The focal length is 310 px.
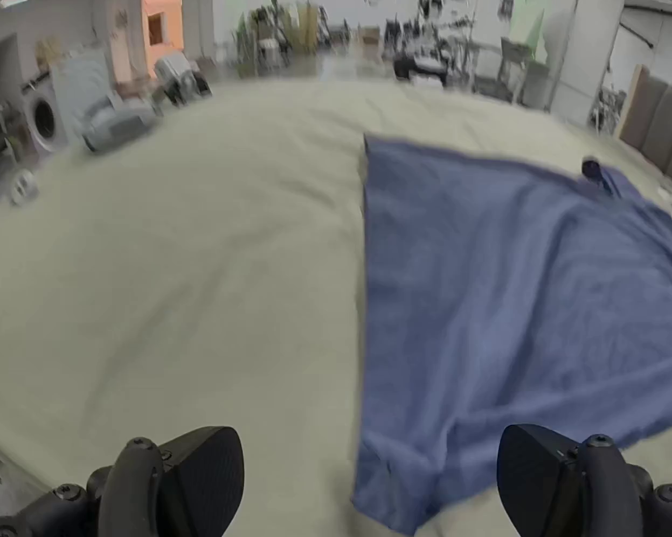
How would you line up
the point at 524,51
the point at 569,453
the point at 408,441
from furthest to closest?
the point at 524,51
the point at 408,441
the point at 569,453

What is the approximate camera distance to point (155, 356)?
190 mm

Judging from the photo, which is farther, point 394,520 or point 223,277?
point 223,277

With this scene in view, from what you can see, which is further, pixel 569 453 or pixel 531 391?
pixel 531 391

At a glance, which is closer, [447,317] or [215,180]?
[447,317]

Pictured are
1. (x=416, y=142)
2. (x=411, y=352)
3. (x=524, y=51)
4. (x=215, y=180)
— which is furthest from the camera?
(x=524, y=51)

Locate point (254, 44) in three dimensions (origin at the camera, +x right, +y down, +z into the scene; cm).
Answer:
(-166.2, -424.2, 472.2)

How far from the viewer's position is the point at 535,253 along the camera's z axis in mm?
264

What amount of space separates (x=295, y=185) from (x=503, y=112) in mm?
736

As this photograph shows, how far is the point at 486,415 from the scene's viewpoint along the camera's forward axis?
0.155 metres

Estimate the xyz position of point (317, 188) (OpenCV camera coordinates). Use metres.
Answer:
(-0.022, -0.092, 0.342)

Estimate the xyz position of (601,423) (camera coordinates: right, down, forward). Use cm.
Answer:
(18.4, 10.8, 13.9)

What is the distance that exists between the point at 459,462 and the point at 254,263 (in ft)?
0.692

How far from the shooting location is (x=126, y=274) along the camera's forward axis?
251 millimetres

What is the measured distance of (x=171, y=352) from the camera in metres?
0.193

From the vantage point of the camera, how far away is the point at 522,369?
0.576ft

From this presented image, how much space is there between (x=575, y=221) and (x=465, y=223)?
181mm

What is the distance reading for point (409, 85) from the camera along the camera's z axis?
2.785ft

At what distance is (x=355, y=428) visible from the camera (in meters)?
0.157

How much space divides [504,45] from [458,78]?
955 mm

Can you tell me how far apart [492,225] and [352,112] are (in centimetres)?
41.6

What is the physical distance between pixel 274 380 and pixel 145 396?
92mm

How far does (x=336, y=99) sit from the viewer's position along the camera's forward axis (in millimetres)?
666
